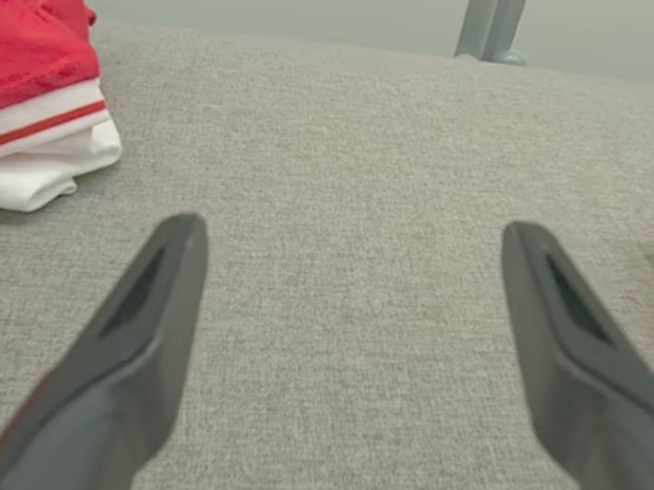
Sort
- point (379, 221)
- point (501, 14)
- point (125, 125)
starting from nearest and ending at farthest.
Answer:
point (379, 221) → point (125, 125) → point (501, 14)

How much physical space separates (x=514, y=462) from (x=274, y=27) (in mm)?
593

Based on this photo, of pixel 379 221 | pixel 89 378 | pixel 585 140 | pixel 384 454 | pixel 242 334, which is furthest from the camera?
pixel 585 140

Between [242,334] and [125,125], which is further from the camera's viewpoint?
[125,125]

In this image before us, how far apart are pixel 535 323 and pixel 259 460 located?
0.427ft

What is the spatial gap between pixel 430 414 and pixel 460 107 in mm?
205

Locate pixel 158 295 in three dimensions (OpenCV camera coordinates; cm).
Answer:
(-2.0, 0.6, 8.8)

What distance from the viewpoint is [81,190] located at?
0.27m

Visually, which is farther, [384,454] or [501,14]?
[501,14]

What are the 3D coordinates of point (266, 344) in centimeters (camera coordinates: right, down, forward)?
(-1.9, 3.1, 23.1)

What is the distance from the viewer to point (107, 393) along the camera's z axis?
0.07 metres

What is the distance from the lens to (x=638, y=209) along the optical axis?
0.32 metres

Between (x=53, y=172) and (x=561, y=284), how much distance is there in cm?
20.8

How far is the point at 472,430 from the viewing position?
0.22 meters

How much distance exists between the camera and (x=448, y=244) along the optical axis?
0.921 ft

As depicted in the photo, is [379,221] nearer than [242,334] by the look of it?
No

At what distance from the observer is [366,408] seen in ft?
0.72

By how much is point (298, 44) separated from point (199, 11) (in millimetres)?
324

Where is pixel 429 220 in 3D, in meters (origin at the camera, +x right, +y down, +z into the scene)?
(0.040, -0.010, 0.291)

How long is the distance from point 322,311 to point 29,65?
0.409 feet

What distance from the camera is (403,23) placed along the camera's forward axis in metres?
0.73

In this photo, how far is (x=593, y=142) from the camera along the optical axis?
36.9 cm

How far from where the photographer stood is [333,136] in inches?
13.09
